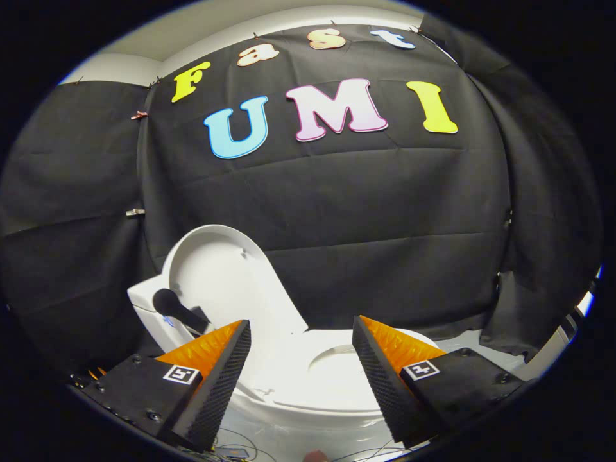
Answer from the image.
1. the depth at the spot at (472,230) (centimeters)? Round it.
About 67 cm
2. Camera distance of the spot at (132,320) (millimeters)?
About 729 mm
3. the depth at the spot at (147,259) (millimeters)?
About 874 mm
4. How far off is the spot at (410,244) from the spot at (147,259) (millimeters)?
About 1253 mm
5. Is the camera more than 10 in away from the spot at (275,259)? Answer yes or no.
Yes
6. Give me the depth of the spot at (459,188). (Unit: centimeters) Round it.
About 65 cm
